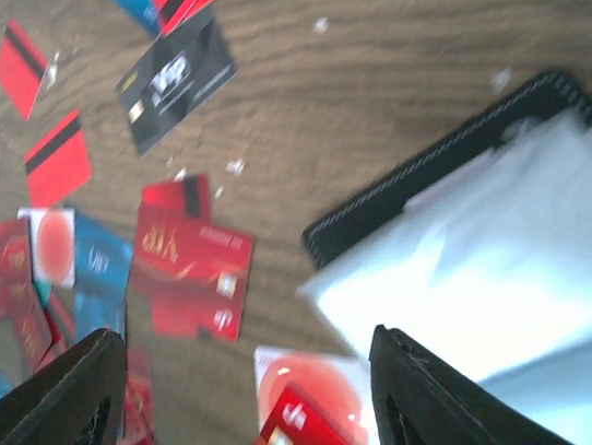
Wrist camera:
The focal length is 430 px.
Reading the image line by line, starting at the top like a page of text, which of the dark grey VIP card at pixel (188, 63) or the red credit card at pixel (190, 262) comes earlier?
the dark grey VIP card

A bar sliding in from the left side of the image would reach which one last, the red credit card at pixel (190, 262) or the red VIP card at pixel (20, 66)?
the red credit card

Which object has less sideways clearance from the picture's right border, the red credit card at pixel (190, 262) or the red VIP card at pixel (20, 66)?
the red credit card

Suppose the photo fades out column by column, beginning on the left. Is the card holder at pixel (552, 91) gone before the middle of the picture?
no

Suppose a person claims the red VIP card at pixel (20, 66) is closer to the lens than the dark grey VIP card at pixel (188, 63). Is that person wrong or right?
wrong

